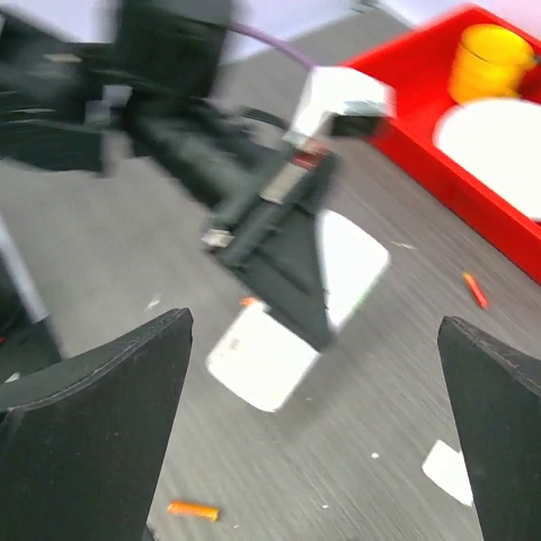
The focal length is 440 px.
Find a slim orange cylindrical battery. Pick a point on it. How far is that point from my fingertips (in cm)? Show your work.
Where the fingertips would meet: pixel (313, 323), depth ≈ 14.9 cm
Slim orange cylindrical battery: pixel (178, 507), depth ≈ 37.7 cm
Forward = object depth - fingertip depth = 37.7 - 14.9 = 22.8 cm
Right of the fingertips ≈ -12.1 cm
Down from the fingertips ≈ 18.7 cm
Total distance = √(forward² + right² + down²) = √(22.8² + (-12.1)² + 18.7²) = 31.9 cm
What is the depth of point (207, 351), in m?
0.454
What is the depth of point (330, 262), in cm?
27.9
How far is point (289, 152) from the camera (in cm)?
25.9
